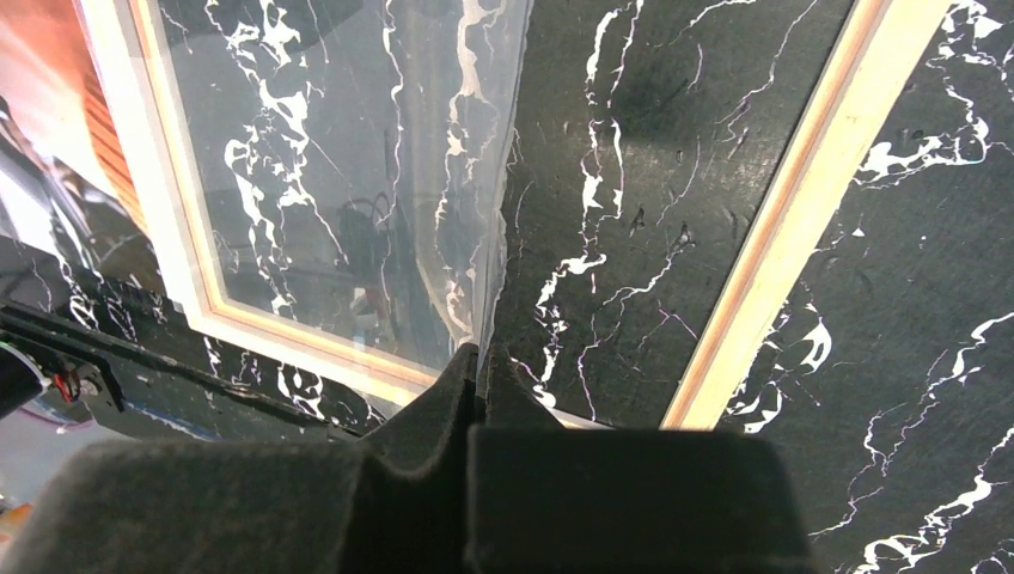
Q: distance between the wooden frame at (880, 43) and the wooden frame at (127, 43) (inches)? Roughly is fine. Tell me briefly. Straight-line distance, the wooden frame at (880, 43) to the wooden frame at (127, 43): 13 inches.
